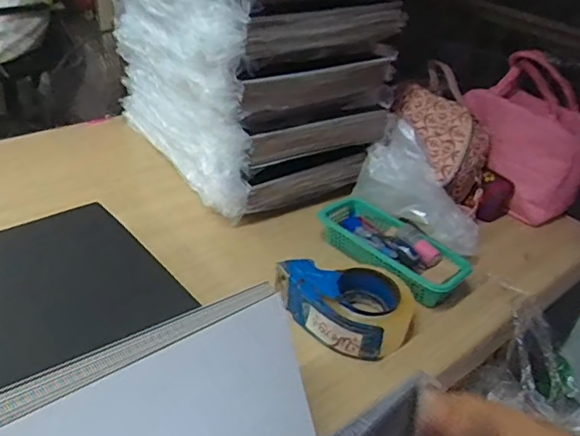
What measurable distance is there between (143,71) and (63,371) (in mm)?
730

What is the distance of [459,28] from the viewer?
1151 mm

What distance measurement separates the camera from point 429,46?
4.343ft

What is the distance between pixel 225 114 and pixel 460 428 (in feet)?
1.66

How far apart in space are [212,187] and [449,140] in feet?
1.35

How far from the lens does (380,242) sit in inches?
29.91

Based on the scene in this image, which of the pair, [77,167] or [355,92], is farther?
[77,167]

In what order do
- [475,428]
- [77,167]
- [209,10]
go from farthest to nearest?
[77,167], [209,10], [475,428]

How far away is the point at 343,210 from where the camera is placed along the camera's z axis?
0.88 meters

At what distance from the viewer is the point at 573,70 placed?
0.99m

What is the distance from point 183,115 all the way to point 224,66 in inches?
8.08

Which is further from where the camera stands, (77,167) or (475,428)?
(77,167)

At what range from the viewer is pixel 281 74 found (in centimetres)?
75.2

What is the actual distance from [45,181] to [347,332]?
2.088ft

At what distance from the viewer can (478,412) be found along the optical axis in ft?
1.29

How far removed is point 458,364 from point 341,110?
0.43 m

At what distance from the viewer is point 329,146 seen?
882 mm

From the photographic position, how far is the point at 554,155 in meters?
0.93

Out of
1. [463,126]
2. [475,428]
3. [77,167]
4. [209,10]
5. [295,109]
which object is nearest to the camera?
[475,428]

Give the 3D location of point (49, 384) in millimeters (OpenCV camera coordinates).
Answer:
(-162, 112, 366)

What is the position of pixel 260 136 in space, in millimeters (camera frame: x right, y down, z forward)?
(-43, -117, 778)

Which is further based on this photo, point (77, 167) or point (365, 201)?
point (77, 167)

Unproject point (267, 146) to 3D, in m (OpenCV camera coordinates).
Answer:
(-0.033, -0.107, 0.803)
